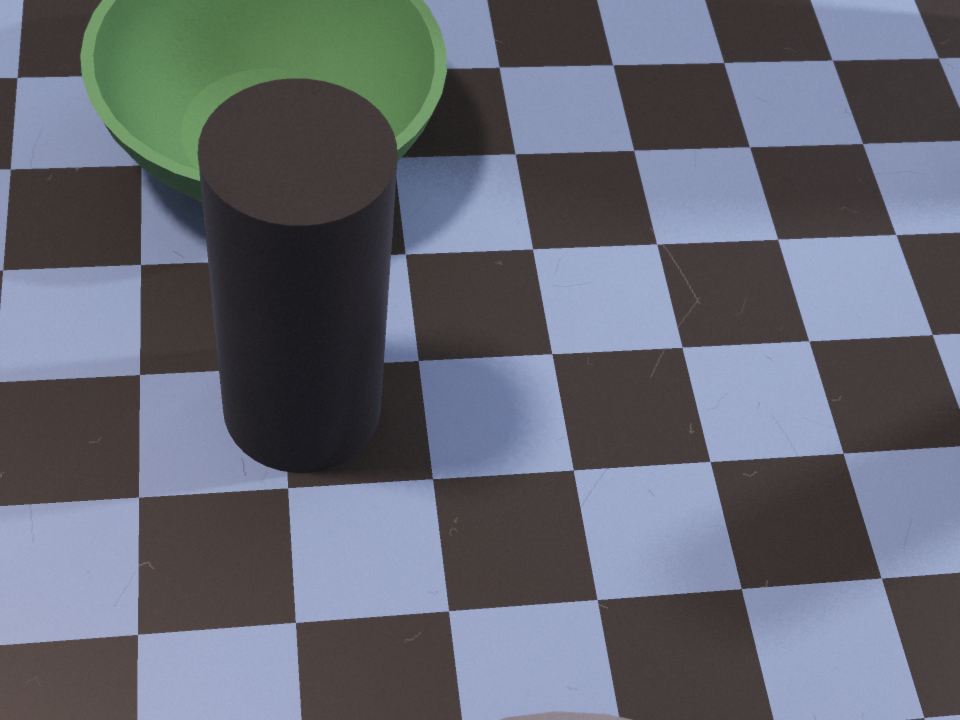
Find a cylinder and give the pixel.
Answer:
(299, 267)

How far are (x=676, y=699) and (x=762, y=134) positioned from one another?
16.8cm

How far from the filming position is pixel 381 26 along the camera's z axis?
0.382 m

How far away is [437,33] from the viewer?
366 mm

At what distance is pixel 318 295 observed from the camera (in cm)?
27.4

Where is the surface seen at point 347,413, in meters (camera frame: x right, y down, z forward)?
(-0.028, 0.012, 0.313)

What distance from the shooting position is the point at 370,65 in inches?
15.19

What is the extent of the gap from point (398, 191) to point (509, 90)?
0.161 ft

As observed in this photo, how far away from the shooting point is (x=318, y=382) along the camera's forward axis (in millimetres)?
298

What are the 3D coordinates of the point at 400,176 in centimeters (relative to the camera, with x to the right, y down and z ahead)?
(-2.1, -4.8, 38.0)

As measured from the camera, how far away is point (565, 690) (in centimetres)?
30.3

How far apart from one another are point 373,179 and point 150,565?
0.103 m

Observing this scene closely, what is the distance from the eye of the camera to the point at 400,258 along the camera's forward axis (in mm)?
364

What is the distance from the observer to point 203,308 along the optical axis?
1.148 feet

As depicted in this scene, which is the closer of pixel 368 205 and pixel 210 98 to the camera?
pixel 368 205

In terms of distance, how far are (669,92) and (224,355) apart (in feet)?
0.543

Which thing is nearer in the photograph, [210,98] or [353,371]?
[353,371]

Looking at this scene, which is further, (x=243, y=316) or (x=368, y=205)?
(x=243, y=316)
